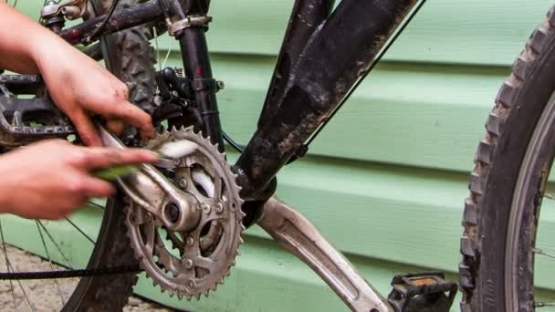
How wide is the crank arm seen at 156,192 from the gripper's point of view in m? Roughly 0.04 m
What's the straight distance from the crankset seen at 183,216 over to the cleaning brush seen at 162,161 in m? Roughly 0.06 m
